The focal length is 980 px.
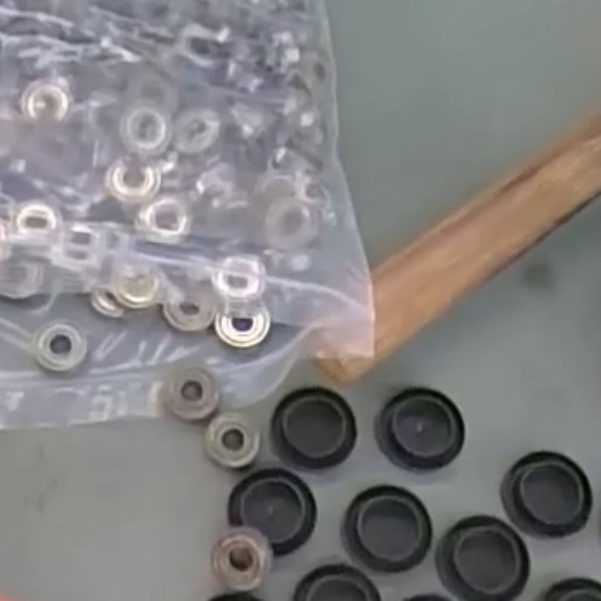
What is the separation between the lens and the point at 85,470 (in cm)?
36.8

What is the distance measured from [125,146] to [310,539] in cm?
16.9

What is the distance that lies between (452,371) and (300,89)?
12.8cm

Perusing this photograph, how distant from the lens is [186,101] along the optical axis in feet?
1.25

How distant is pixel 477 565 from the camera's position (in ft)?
1.20

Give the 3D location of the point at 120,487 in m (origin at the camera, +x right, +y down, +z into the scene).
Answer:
(-0.068, 0.071, 0.366)

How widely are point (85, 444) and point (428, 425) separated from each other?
0.431 feet

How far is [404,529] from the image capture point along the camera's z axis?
1.193ft

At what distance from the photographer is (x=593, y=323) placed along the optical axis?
0.41 meters

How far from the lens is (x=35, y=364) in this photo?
37.5cm

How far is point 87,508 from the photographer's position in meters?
0.36

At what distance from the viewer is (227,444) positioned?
0.37 metres

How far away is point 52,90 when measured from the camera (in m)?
0.38

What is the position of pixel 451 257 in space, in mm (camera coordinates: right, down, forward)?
(57, -16, 381)

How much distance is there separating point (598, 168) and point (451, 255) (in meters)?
0.07

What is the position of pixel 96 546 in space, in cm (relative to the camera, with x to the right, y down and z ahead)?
(-7.5, 9.1, 35.5)

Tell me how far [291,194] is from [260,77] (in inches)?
1.87

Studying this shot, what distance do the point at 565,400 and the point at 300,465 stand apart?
0.11 metres
